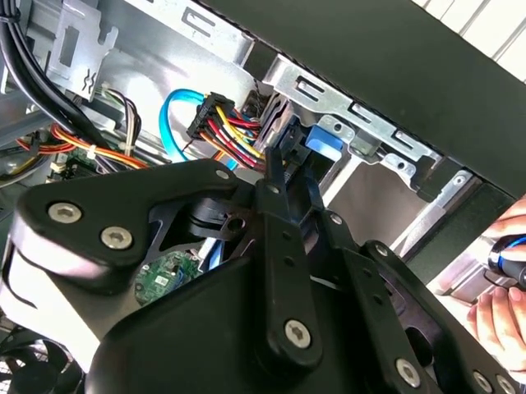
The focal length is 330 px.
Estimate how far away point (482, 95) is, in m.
0.120
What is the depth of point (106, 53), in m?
0.222
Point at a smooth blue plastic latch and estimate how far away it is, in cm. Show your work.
Location: (322, 141)
Edge pixels: (309, 135), (341, 152)
Size in pixels = √((341 − 309)² + (152 − 135)²) = 36 px
Physical size ≈ 1.6 cm
Distance from the camera = focal length × physical size ÷ size in pixels = 330 × 1.6 ÷ 36 = 14.7 cm
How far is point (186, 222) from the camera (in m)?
0.105
